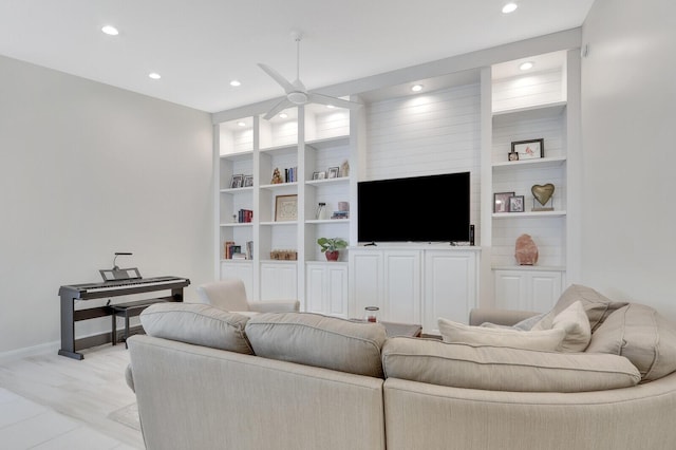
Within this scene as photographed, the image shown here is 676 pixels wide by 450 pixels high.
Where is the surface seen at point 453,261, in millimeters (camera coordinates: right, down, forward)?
(1246, 392, 3961)

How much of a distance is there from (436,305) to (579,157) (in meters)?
2.03

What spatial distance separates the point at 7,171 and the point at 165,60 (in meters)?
1.98

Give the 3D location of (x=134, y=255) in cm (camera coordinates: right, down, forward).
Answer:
(-270, 40, 489)

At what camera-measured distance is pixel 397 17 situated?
3.31 meters

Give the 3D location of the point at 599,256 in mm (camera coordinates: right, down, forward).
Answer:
(2081, 248, 2928)

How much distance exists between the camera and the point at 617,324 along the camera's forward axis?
1489 millimetres

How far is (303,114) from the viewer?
5.09 m

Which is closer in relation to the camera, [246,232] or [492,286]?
[492,286]

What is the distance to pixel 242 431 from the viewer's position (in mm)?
1449

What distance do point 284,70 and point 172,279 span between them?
298 centimetres

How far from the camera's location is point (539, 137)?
13.2 ft

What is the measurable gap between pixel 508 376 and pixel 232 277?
16.7 ft

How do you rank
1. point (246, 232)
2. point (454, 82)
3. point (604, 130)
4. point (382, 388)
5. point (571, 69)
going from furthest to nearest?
point (246, 232)
point (454, 82)
point (571, 69)
point (604, 130)
point (382, 388)

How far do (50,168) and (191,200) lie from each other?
1822 mm

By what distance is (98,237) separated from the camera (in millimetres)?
4531

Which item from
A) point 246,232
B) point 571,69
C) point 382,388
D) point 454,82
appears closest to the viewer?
point 382,388

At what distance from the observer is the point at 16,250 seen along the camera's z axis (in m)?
3.83

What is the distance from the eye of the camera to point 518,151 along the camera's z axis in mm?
4047

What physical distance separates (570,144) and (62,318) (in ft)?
18.0

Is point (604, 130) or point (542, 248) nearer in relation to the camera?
point (604, 130)

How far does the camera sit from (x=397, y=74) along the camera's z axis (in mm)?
4422
